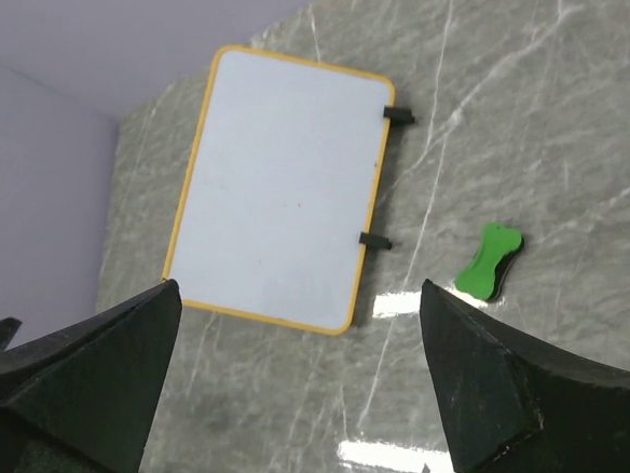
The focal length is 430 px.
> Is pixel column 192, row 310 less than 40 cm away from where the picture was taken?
no
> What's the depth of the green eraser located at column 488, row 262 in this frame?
39.2 cm
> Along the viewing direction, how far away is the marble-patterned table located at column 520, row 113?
42.5 cm
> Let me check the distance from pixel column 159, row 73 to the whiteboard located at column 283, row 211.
53.3 cm
